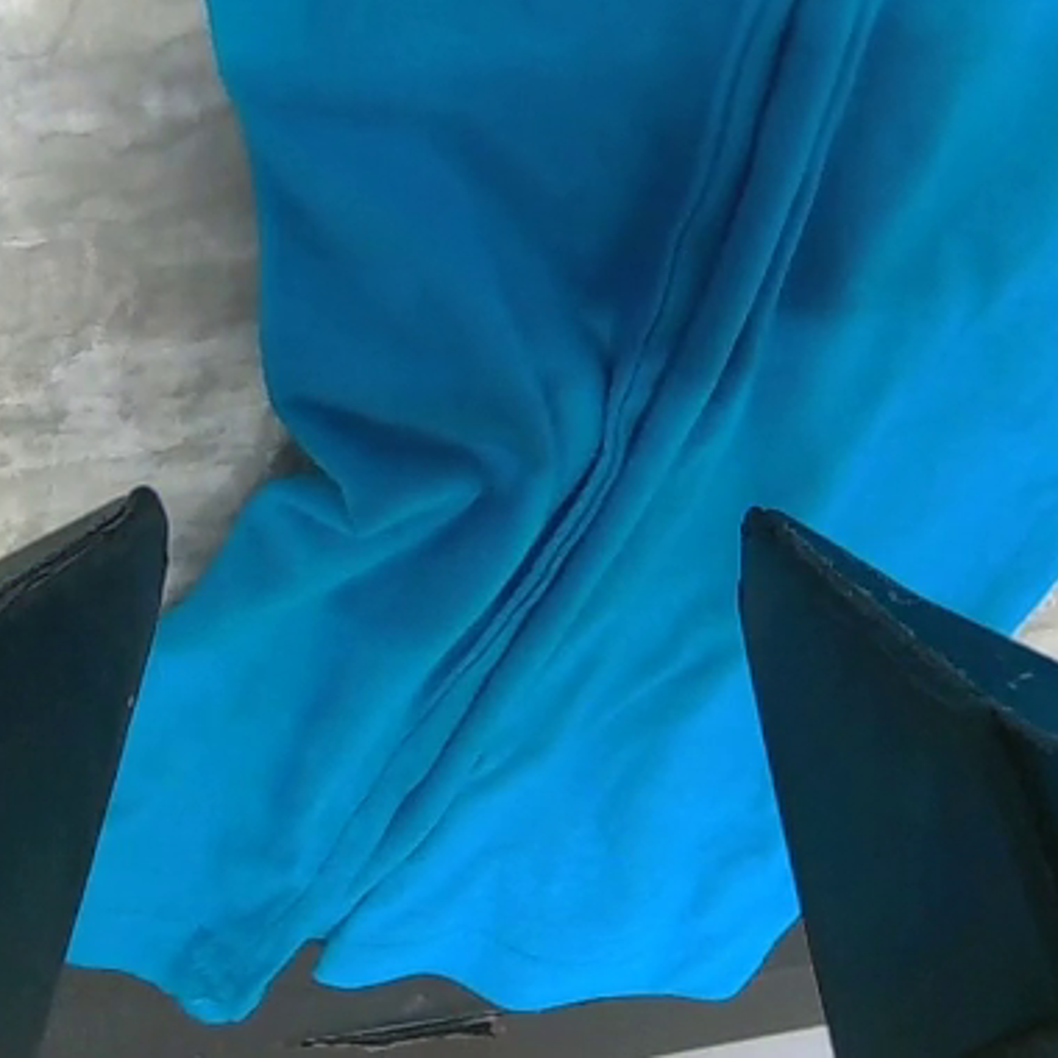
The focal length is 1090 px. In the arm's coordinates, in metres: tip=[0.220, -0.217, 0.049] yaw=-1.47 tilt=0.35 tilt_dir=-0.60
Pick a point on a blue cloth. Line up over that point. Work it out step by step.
Blue cloth: pixel (819, 123)
Going straight down, the gripper lands at: (411, 399)
Offset right in the picture ≈ 0.062 m
Offset up in the picture ≈ 0.041 m
Picture right, in the arm's axes = (cos(yaw), sin(yaw)) = (cos(-1.47), sin(-1.47)) = (0.101, -0.995)
Picture up, in the arm's axes = (-sin(yaw), cos(yaw)) = (0.995, 0.101)
Move = offset right · picture right + offset up · picture up = 0.062 · (0.101, -0.995) + 0.041 · (0.995, 0.101) = (0.047, -0.058) m
New position = tip + move = (0.220, -0.217) + (0.047, -0.058) = (0.267, -0.275) m
Length of the move = √(0.047² + (-0.058)²) = 0.075 m
Lined up to begin with (within 0.02 m)? 0.075 ≥ 0.02, so no
